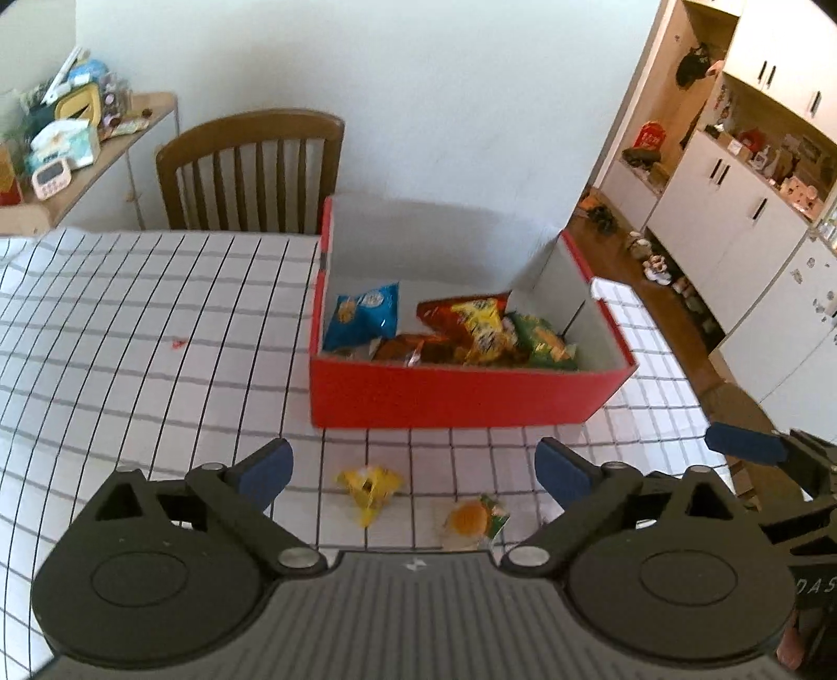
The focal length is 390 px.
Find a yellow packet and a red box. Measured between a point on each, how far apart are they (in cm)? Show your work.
Yellow packet: at (370, 486), depth ≈ 27.6 cm
Red box: at (460, 392), depth ≈ 29.7 cm
Difference across the image ≈ 9.6 cm
Depth difference = 29.7 − 27.6 = 2.1 cm
Straight-line distance = √(difference across the image² + depth difference²) = √(9.6² + 2.1²) = 9.8 cm
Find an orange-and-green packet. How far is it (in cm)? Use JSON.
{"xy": [476, 518], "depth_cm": 27.9}
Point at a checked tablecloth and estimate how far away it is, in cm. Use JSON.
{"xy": [156, 324], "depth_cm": 36.7}
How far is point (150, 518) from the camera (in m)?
0.062
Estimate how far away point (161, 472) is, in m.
0.275
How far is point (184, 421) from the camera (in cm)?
31.1
